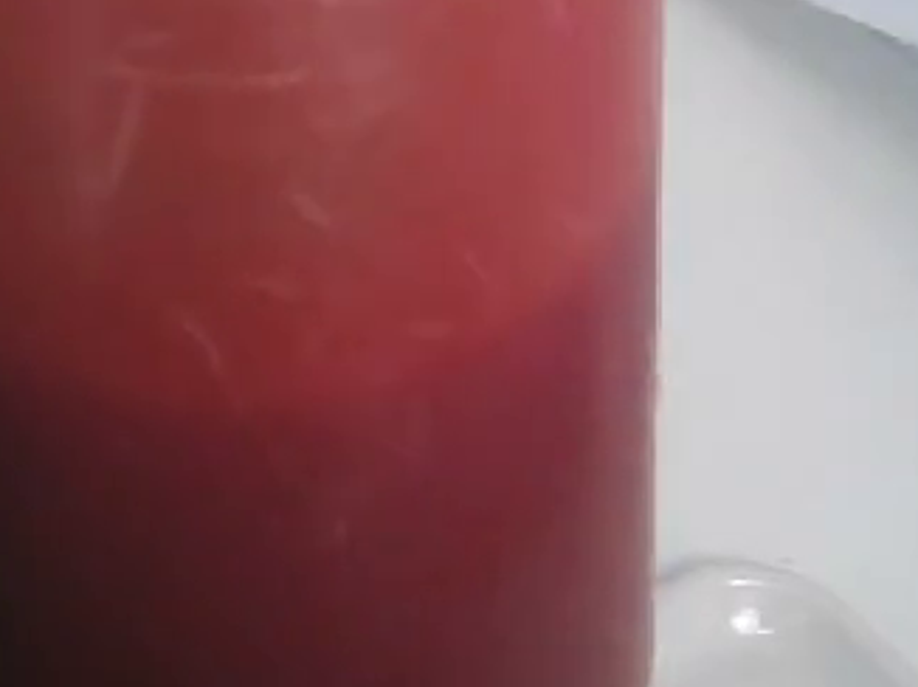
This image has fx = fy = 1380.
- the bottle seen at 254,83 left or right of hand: left
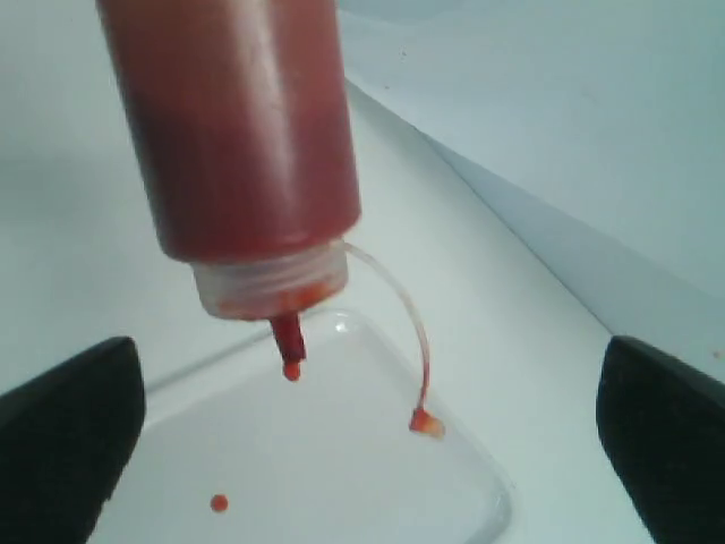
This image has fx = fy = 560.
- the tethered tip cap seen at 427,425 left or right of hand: right
